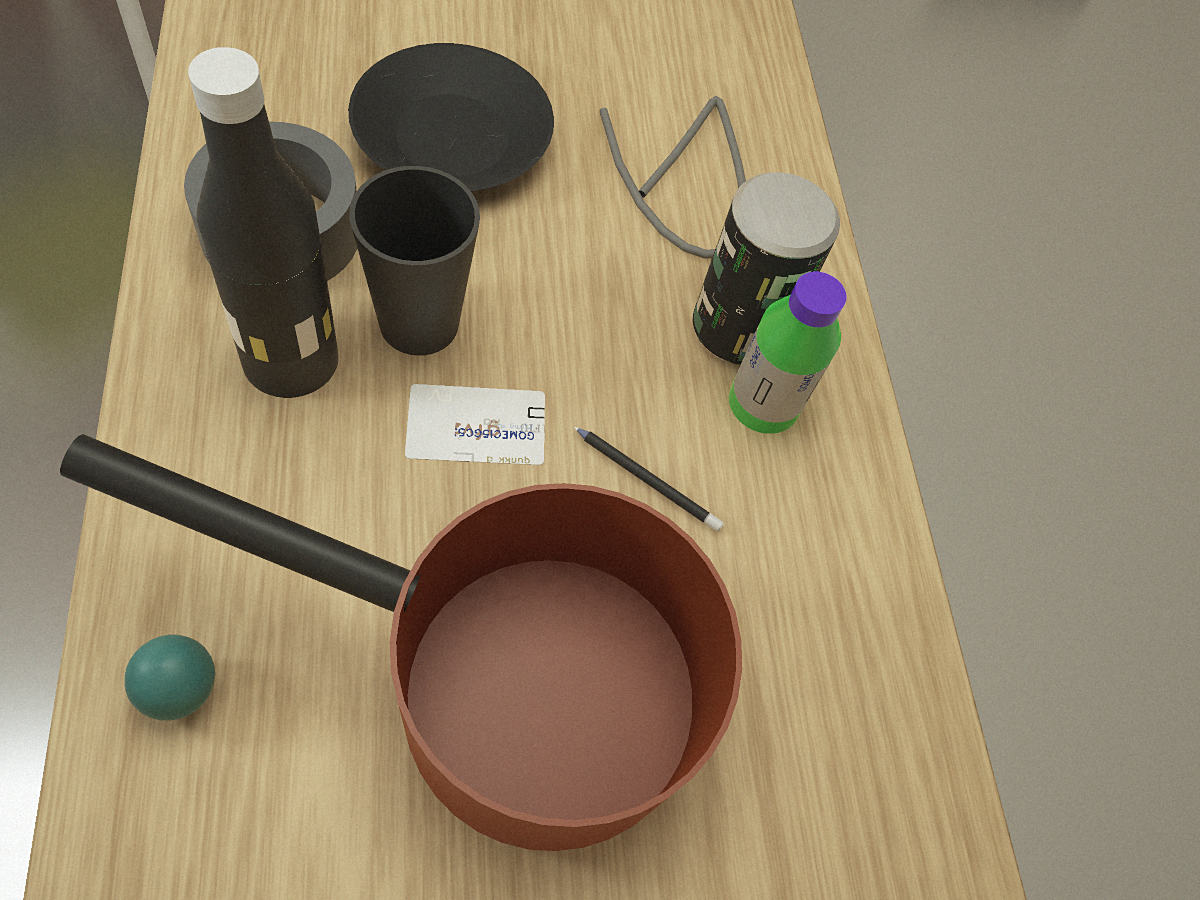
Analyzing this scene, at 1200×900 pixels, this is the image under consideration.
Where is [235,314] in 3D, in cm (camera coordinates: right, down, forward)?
(-20.4, -7.6, 58.1)

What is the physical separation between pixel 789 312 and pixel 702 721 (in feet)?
0.774

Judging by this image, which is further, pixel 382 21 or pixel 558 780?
pixel 382 21

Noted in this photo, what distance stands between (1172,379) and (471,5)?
4.085 ft

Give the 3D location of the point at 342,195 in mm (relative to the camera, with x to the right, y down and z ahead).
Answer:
(-166, -164, 671)

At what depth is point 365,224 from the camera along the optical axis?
61.6 cm

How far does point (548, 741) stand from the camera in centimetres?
56.5

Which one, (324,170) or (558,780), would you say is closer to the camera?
(558,780)

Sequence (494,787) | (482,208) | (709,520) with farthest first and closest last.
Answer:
(482,208) → (709,520) → (494,787)

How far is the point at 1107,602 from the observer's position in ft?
4.521

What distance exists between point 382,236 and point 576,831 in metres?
0.370

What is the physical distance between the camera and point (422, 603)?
1.795 ft

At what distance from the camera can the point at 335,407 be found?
0.651 metres

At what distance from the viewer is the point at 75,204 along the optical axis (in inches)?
57.78

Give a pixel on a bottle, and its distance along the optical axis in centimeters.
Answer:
(261, 234), 52.3 centimeters

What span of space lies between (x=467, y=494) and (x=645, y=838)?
224mm

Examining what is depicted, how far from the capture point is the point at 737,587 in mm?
628

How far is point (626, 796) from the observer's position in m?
0.557

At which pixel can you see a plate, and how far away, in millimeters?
(452, 113), 778 millimeters
